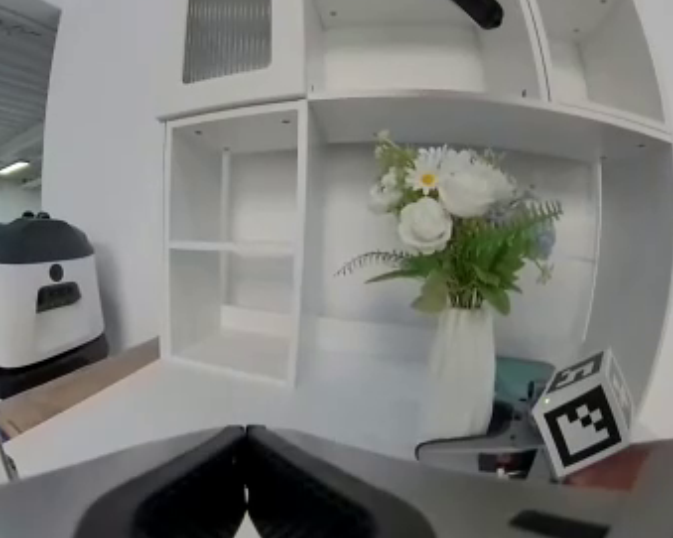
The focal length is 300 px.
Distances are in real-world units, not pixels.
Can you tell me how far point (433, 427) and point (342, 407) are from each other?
195 millimetres

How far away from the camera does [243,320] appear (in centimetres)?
73.9

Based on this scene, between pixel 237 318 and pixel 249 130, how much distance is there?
0.461 metres

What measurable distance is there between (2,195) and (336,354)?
5.987 metres

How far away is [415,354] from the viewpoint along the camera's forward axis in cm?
72.0

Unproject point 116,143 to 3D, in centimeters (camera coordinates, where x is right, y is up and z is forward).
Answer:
(-75.9, 48.0, 84.3)

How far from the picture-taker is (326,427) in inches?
16.02

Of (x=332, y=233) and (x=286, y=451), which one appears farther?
(x=332, y=233)

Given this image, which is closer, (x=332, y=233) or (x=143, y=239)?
(x=332, y=233)

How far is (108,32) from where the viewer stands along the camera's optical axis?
31.72 inches

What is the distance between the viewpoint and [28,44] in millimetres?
1098

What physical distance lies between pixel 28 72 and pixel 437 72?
2967 millimetres

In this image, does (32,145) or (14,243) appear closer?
(14,243)

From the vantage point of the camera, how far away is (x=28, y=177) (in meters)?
3.034

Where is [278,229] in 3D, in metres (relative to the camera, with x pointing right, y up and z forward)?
(-0.144, 0.104, 0.763)

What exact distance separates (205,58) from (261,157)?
312 millimetres

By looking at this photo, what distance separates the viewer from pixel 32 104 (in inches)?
69.96

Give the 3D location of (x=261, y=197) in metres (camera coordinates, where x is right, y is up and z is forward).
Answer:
(-0.190, 0.190, 0.760)

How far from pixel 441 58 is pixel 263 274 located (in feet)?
2.275

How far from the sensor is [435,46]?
0.651m

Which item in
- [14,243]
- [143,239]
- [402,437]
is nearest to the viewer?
[402,437]

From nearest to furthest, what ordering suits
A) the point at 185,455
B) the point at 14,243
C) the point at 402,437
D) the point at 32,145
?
the point at 185,455
the point at 402,437
the point at 14,243
the point at 32,145

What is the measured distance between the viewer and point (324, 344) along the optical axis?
2.398ft
